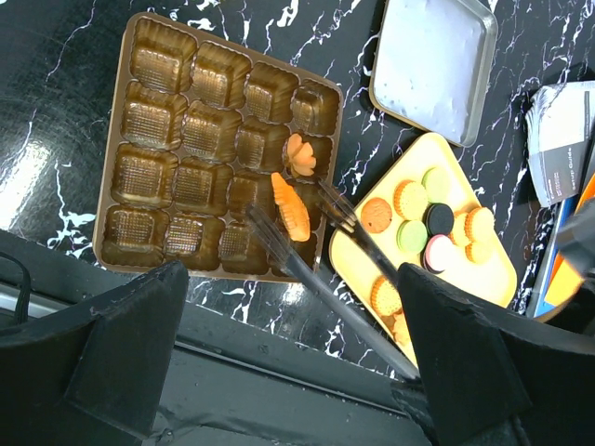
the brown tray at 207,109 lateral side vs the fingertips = left
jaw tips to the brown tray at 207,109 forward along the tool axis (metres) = 0.20
